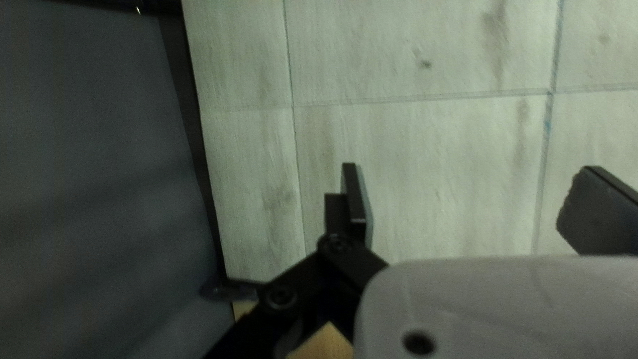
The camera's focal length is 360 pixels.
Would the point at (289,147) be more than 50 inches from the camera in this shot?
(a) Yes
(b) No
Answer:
(b) No
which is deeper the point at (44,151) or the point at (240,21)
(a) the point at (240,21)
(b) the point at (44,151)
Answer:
(a) the point at (240,21)
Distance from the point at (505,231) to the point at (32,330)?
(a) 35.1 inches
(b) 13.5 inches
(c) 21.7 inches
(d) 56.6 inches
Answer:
(c) 21.7 inches
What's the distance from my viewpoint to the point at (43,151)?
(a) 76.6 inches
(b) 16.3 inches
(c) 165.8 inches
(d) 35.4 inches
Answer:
(b) 16.3 inches
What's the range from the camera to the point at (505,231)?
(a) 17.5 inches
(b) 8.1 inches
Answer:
(a) 17.5 inches
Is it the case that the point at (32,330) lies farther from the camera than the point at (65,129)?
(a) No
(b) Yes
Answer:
(a) No
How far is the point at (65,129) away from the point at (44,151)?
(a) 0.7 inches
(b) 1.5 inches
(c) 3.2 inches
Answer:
(b) 1.5 inches
